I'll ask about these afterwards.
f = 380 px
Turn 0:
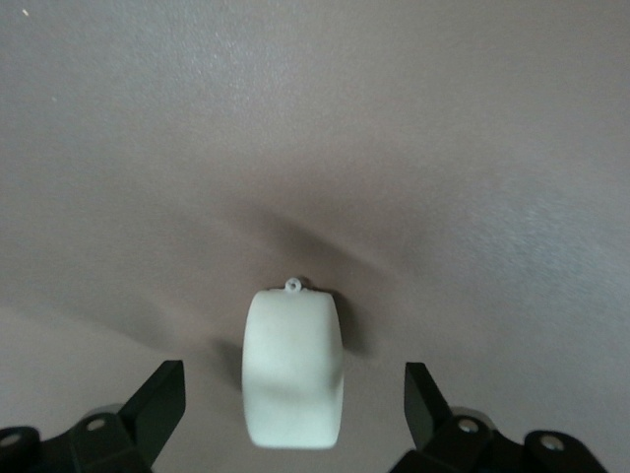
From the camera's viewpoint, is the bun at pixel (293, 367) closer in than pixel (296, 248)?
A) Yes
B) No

A) Yes

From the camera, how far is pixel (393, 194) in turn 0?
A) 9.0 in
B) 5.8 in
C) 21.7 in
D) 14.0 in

B) 5.8 in

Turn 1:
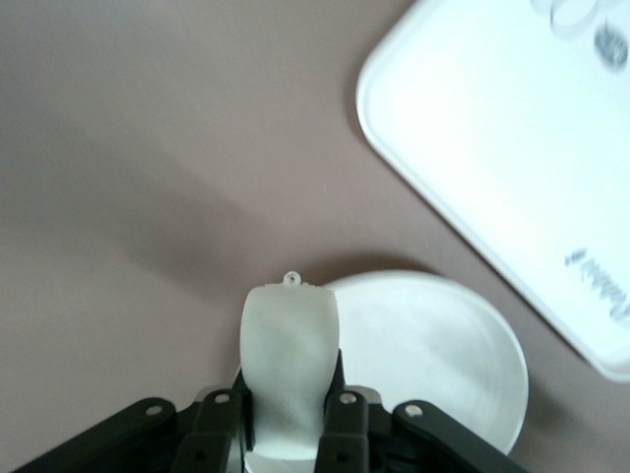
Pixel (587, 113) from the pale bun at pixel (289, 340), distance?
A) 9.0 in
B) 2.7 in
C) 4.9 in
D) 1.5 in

A) 9.0 in

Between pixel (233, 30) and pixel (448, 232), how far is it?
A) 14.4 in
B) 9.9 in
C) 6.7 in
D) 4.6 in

C) 6.7 in

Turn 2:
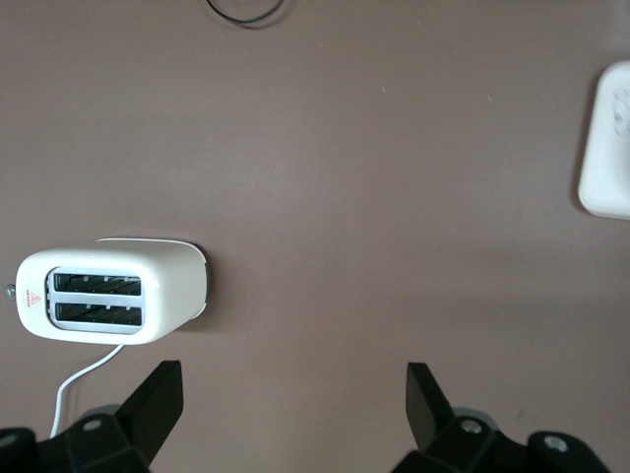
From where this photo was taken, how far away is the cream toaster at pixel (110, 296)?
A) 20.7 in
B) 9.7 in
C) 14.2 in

A) 20.7 in

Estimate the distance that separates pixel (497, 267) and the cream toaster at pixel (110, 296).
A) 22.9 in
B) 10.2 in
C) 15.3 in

A) 22.9 in

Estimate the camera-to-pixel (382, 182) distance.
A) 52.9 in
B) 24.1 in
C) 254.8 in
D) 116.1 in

B) 24.1 in

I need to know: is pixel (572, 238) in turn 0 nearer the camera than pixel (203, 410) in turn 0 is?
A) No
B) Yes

B) Yes

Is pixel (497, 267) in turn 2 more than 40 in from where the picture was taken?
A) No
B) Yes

A) No

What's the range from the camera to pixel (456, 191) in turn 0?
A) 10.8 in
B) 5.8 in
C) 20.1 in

B) 5.8 in

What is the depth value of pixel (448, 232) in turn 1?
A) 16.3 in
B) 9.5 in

B) 9.5 in

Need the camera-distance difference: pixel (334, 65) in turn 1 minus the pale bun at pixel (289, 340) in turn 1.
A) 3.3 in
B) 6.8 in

A) 3.3 in

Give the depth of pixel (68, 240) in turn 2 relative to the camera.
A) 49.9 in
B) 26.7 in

B) 26.7 in

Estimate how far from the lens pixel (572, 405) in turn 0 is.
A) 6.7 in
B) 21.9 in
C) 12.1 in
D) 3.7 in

A) 6.7 in

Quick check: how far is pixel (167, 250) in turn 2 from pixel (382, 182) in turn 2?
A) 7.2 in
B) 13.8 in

B) 13.8 in

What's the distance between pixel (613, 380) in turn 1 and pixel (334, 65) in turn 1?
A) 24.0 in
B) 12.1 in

B) 12.1 in

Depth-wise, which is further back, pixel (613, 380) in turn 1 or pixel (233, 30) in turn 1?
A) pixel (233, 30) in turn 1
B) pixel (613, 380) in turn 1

B) pixel (613, 380) in turn 1

